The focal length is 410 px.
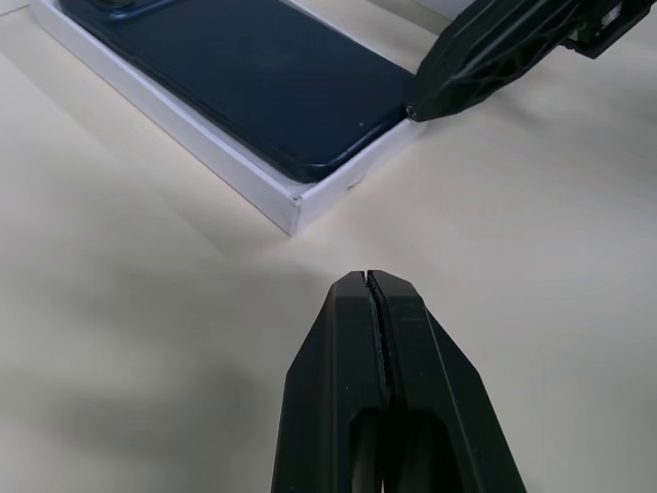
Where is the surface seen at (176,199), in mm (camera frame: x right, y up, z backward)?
(-56, 18, -149)

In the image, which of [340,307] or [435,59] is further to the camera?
[435,59]

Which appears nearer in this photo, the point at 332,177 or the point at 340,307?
the point at 340,307

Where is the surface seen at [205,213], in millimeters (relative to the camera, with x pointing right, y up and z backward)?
(-44, 13, -147)

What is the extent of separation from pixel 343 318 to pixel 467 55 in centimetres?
11.0

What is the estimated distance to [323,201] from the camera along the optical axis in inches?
5.65

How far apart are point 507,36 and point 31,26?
224 mm

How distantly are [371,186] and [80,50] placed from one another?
5.83 inches

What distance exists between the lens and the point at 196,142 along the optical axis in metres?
0.154

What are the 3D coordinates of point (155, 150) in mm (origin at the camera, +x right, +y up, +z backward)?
(-69, 39, -162)

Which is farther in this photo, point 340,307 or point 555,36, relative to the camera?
point 555,36

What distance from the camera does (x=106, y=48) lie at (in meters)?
0.170

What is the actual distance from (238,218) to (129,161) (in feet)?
0.171

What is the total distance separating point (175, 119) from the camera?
15.6 centimetres

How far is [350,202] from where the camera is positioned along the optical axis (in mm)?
154

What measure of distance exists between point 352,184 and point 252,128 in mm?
42

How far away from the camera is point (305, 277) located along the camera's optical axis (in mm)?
135

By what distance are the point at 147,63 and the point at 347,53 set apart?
8.5cm

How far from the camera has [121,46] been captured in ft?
0.549

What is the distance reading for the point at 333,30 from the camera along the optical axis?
193 mm

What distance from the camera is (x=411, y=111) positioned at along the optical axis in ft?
0.478
